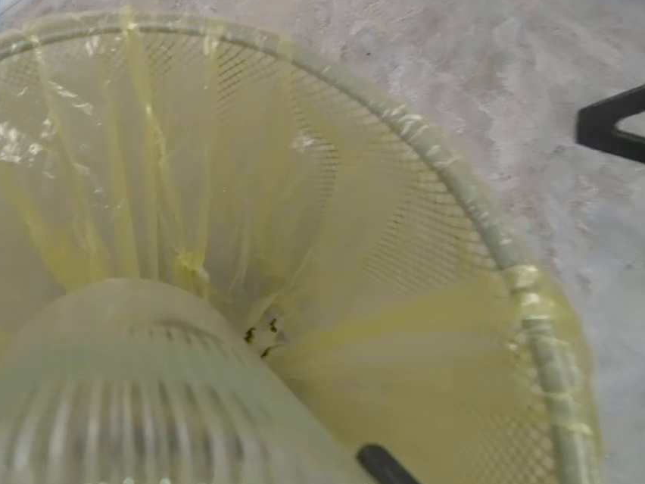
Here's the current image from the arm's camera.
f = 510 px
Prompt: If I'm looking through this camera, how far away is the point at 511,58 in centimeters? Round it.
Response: 55

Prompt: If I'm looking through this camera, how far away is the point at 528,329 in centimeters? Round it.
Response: 18

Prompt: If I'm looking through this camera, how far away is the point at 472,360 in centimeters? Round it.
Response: 19

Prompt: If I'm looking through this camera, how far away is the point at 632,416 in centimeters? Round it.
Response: 48

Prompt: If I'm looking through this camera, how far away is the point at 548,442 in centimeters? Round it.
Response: 17

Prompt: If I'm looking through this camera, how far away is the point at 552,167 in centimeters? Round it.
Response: 53

